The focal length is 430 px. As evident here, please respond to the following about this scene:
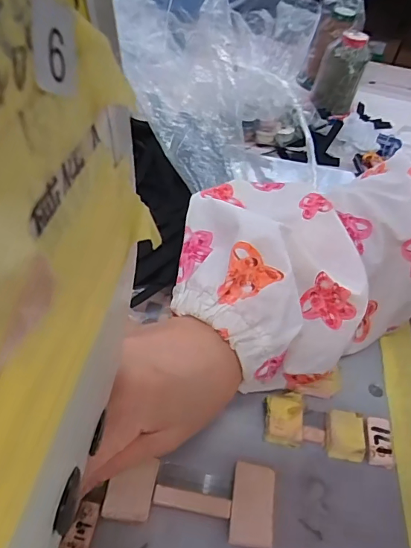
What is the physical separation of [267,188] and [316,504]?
0.700 ft

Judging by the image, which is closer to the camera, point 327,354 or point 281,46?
point 327,354

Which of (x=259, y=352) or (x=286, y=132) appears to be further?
(x=286, y=132)

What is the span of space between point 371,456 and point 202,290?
135 mm

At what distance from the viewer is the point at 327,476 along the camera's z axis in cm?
23.7

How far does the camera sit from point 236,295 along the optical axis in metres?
0.221

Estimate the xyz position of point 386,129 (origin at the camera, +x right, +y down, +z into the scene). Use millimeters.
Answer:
(232, -185, 551)

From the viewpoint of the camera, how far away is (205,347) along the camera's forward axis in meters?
0.209

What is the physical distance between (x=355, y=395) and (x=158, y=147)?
23.6 cm

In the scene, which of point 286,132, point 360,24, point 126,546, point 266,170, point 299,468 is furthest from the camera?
point 360,24

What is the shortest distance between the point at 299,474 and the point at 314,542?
3.2cm

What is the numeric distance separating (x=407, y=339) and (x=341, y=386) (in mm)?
67

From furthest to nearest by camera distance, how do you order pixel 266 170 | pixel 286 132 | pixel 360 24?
pixel 360 24, pixel 286 132, pixel 266 170

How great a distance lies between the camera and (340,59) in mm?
496

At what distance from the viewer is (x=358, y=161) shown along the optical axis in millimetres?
463

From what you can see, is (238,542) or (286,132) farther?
(286,132)

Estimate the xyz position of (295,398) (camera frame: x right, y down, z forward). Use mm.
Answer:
(54, 75, 260)

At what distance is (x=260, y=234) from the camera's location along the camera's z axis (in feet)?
0.745

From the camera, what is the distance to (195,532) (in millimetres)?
211

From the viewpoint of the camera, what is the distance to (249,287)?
222 mm

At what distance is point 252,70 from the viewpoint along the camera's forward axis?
0.466 m

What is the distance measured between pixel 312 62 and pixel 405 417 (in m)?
0.485

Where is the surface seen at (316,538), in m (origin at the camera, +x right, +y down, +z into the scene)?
(0.055, 0.132, 0.215)
